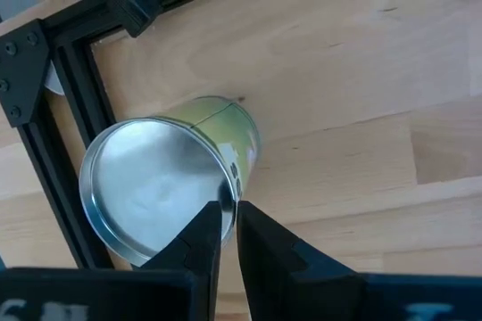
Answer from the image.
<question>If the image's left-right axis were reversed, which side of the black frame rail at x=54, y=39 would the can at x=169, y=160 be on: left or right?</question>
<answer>left</answer>
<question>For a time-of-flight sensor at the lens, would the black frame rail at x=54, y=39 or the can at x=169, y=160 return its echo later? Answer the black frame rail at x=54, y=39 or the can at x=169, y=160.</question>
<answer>the black frame rail</answer>
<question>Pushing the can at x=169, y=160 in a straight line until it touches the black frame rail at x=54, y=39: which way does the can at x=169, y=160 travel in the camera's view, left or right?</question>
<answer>left</answer>
